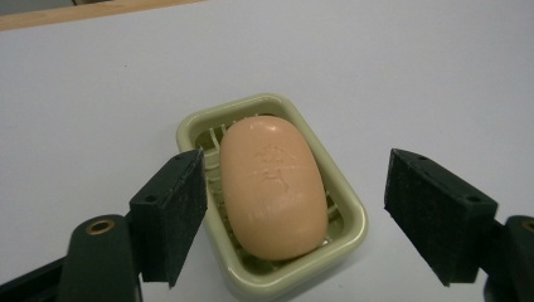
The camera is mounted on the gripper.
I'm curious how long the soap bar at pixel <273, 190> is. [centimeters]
Around 8.4 centimeters.
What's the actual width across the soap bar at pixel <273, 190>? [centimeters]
Around 5.4 centimeters.
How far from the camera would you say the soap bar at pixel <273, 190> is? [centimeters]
Around 14.2 centimeters.
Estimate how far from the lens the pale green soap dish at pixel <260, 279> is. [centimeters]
Around 13.0 centimeters.
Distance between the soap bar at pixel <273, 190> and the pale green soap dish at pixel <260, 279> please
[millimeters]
Around 43 millimeters.
